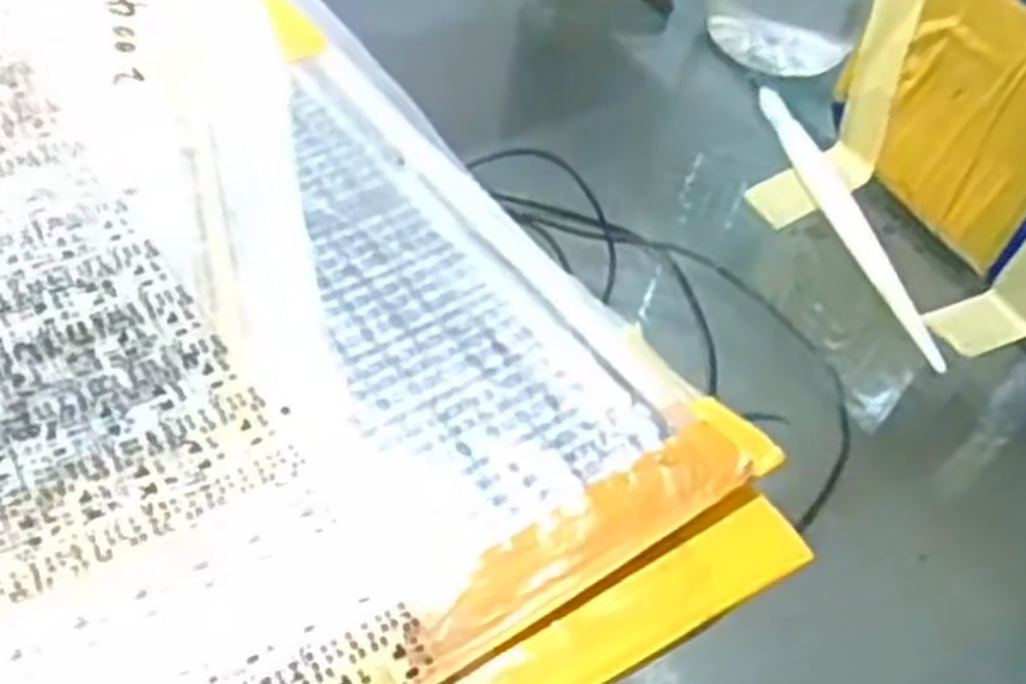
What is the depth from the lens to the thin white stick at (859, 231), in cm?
36.4
